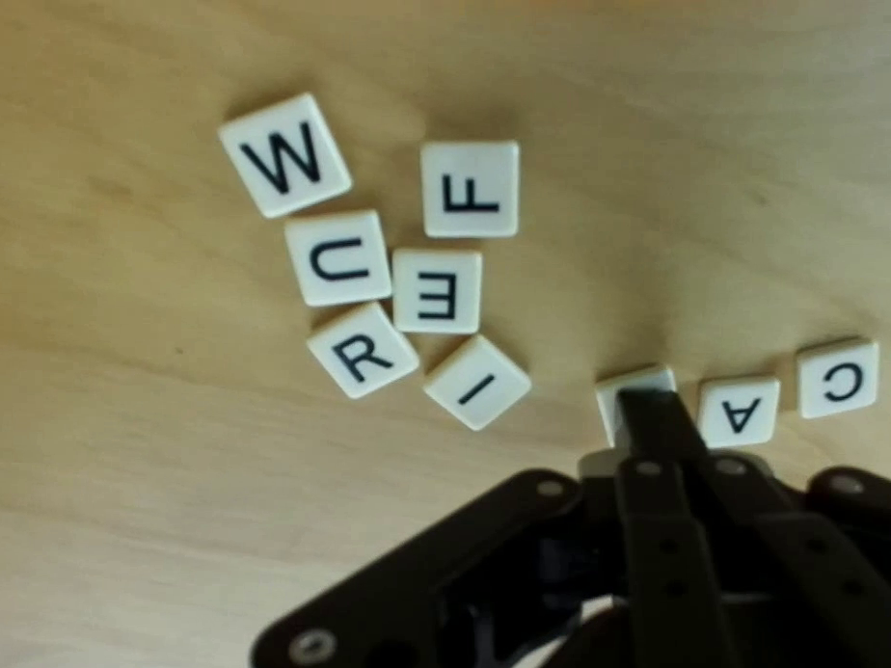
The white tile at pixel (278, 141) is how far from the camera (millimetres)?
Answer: 131 millimetres
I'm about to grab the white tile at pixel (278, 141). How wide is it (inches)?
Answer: 0.7 inches
